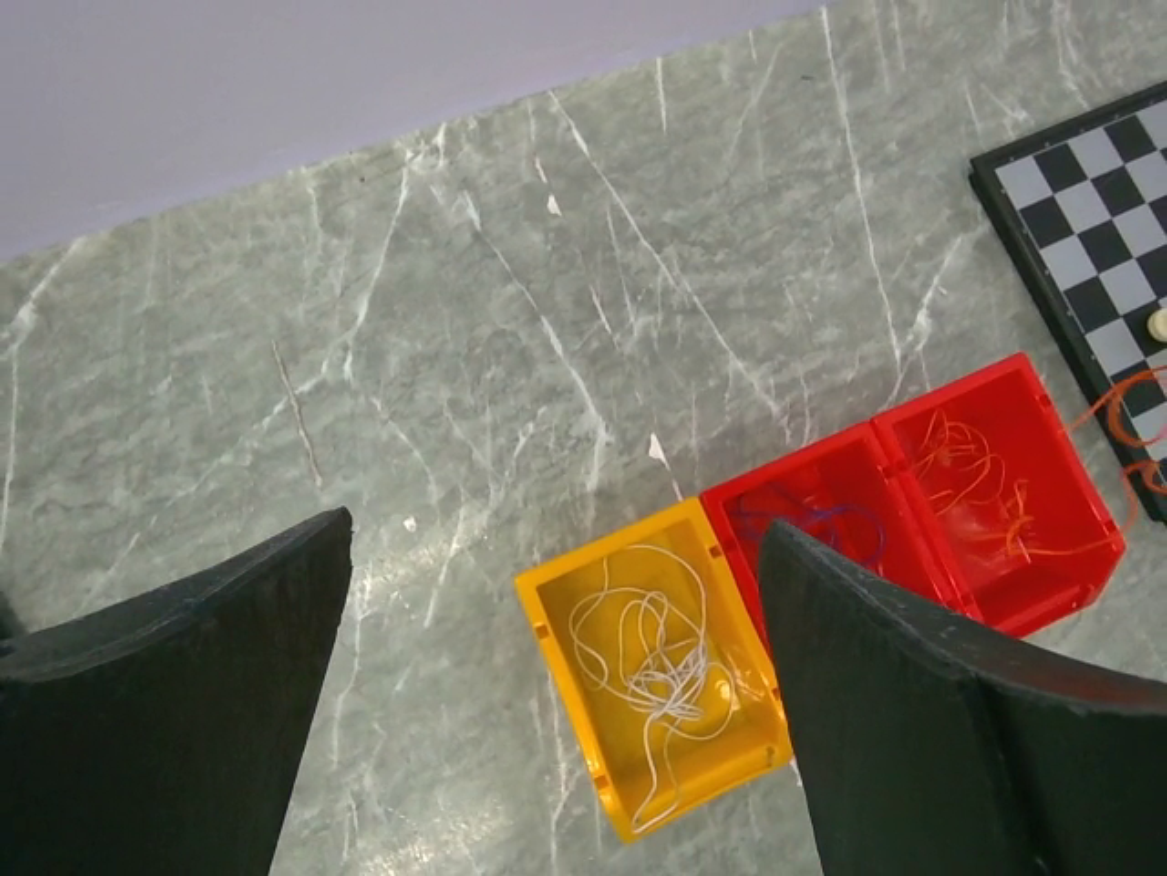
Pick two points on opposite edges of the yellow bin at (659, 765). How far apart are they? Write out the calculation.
Real size ≈ 11.7 cm
Edge pixels: (567, 711), (754, 628)
Size in the image = √((754 - 567)² + (711 - 628)²) = 205 px
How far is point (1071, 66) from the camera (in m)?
0.59
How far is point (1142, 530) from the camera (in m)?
0.53
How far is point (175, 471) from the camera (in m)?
0.47
